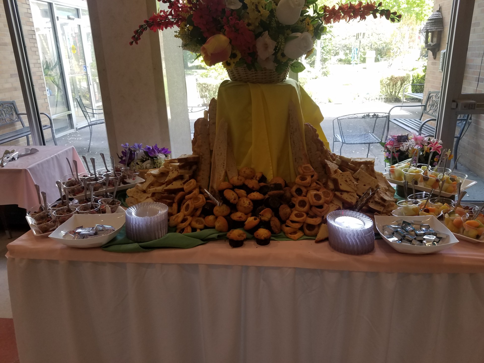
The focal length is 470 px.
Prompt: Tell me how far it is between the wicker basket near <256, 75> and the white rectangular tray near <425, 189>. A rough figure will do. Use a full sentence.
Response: distance from the wicker basket near <256, 75> to the white rectangular tray near <425, 189> is roughly 0.9 m

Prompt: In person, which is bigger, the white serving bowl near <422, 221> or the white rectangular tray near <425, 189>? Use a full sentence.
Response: Of the white serving bowl near <422, 221> and the white rectangular tray near <425, 189>, the object with the longer maximum extent is the white rectangular tray.

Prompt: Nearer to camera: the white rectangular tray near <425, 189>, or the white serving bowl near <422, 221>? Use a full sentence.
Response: Between the white rectangular tray near <425, 189> and the white serving bowl near <422, 221>, the one closer to the camera is the white serving bowl.

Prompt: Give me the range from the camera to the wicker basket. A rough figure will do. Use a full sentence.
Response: In this image, the depth of the wicker basket is roughly 2.0 m.

